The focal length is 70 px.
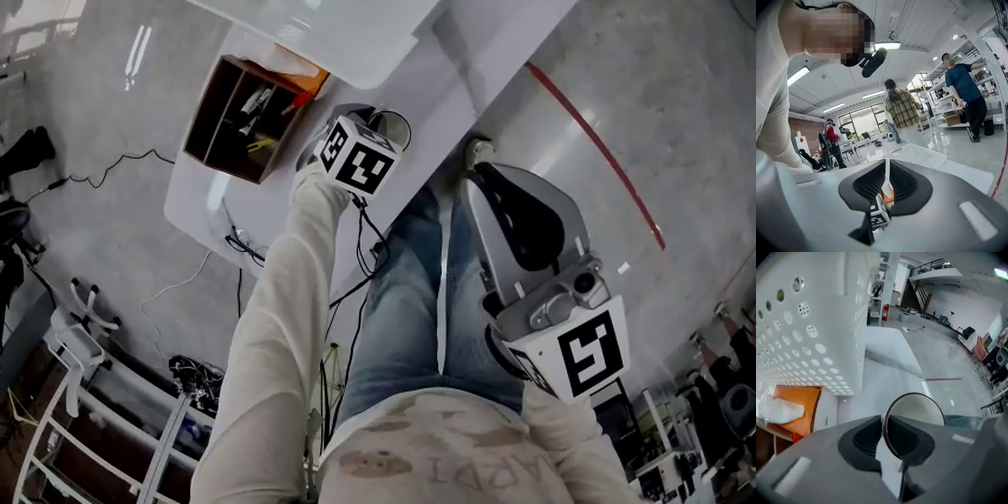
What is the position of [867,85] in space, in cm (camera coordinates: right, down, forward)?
(-70.7, -189.8, 325.4)

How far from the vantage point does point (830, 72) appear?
1.758 metres

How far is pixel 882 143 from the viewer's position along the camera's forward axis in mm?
3747

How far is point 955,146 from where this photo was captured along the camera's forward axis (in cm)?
104.5

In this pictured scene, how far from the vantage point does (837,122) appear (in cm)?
465.7

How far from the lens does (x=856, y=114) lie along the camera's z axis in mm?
4888

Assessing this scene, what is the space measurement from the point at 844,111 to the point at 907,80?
4.299m

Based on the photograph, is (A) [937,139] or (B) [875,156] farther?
(B) [875,156]

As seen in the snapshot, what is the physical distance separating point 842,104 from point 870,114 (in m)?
2.019

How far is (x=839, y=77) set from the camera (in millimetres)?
2144

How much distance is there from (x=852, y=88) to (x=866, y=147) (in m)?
3.145

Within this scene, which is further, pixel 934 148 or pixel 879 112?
pixel 879 112

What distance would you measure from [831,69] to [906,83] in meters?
3.698

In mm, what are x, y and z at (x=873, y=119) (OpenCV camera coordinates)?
(-613, -443, 4996)

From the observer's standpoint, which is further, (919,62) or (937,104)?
(919,62)

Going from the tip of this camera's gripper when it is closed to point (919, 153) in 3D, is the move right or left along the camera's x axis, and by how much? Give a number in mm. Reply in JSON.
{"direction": "right", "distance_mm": 246}

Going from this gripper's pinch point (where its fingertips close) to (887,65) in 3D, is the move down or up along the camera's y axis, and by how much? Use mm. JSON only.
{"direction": "up", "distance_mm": 2257}

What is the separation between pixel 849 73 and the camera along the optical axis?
213.5 cm

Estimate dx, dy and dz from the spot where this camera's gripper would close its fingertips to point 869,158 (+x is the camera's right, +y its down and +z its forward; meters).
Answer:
(-0.445, 1.055, 2.361)

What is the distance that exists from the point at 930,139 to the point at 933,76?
81.48 inches

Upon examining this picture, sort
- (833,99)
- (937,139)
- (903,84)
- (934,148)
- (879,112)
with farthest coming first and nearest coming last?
(879,112), (903,84), (833,99), (937,139), (934,148)

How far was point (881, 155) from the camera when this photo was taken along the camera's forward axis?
7.712ft

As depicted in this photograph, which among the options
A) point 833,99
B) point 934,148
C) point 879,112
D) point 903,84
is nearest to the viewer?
point 934,148

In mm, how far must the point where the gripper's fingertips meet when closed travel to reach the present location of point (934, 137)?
2373

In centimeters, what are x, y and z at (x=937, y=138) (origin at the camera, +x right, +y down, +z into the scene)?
(151.6, 35.4, 171.7)

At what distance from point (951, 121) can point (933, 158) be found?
82.32 inches

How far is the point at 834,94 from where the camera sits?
2.951 m
